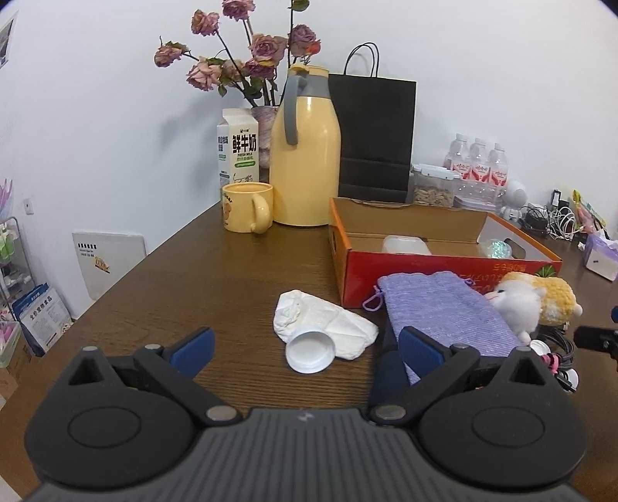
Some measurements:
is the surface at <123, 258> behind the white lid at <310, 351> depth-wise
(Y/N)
Y
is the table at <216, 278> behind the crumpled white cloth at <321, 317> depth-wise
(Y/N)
Y
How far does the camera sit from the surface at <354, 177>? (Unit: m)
0.642 meters
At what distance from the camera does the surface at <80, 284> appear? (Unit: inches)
40.8 inches
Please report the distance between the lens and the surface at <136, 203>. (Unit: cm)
84.4 centimeters
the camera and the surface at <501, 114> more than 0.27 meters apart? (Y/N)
Y
